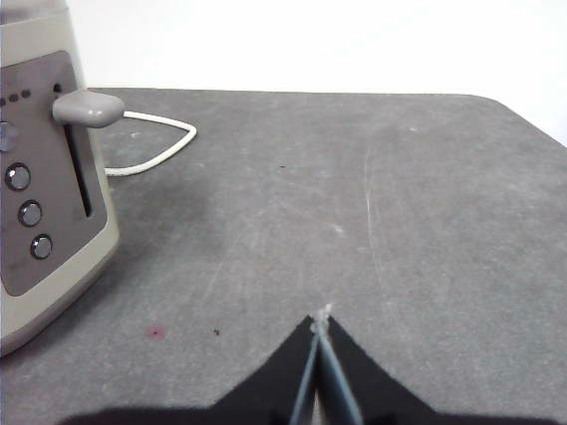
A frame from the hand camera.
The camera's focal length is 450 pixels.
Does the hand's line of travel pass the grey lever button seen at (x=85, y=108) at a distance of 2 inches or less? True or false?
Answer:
false
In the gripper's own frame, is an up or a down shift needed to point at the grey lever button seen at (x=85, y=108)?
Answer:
Move up.
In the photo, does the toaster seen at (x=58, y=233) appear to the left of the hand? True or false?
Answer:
true
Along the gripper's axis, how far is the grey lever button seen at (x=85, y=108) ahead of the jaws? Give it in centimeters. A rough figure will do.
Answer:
Something like 13 centimeters.
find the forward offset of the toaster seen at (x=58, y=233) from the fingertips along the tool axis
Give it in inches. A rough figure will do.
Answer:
5 inches along the approach axis.
